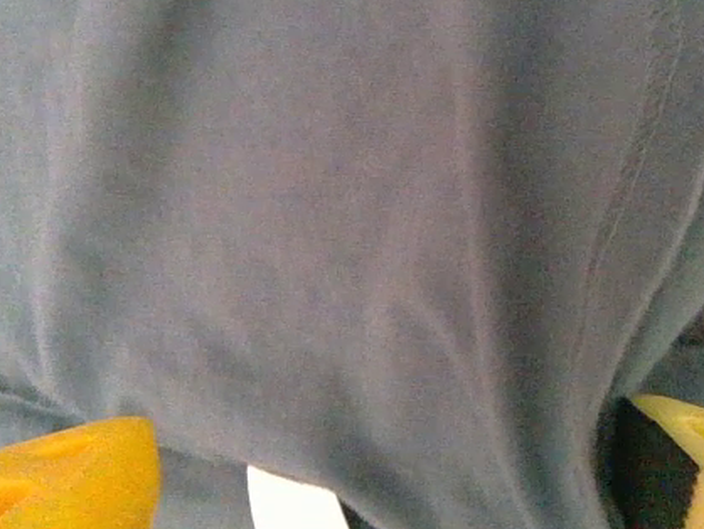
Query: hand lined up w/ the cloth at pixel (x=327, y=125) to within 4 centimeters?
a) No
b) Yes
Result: b)
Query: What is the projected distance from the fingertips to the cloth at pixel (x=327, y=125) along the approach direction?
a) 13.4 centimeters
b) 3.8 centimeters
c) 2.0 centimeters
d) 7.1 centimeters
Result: d)
